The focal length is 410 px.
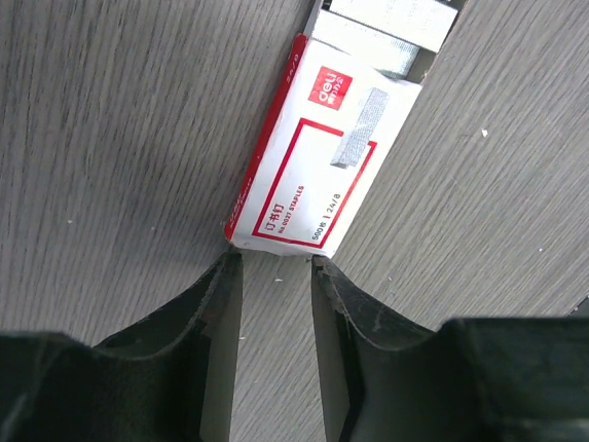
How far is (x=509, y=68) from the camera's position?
0.135m

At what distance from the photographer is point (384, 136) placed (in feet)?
0.408

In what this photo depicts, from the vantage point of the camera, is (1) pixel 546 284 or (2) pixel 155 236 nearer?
(2) pixel 155 236

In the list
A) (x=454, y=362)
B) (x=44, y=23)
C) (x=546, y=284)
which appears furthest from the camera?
(x=546, y=284)

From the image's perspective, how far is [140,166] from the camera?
4.85 inches

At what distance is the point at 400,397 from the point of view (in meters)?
0.052

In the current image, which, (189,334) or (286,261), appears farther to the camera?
(286,261)

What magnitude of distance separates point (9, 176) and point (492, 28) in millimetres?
154

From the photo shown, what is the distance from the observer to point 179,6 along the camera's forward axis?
0.336 feet

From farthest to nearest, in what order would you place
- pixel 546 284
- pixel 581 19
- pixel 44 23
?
pixel 546 284, pixel 581 19, pixel 44 23

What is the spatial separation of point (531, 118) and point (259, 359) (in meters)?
0.149

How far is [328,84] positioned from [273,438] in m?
0.197

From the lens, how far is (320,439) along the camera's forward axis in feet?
0.781

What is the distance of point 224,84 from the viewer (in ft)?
0.381

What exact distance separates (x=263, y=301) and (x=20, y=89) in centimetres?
11.1

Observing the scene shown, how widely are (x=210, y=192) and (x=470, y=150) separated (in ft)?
0.314

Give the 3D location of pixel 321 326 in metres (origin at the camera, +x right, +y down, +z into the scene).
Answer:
(0.007, 0.029, 0.113)

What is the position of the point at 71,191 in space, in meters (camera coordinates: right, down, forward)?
(-0.069, -0.009, 0.122)

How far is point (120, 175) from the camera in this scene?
4.86 inches

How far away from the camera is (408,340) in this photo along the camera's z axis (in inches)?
2.82

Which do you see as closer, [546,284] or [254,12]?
[254,12]

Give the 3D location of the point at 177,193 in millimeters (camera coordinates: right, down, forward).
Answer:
(-38, -9, 131)

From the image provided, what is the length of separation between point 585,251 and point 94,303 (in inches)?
8.76
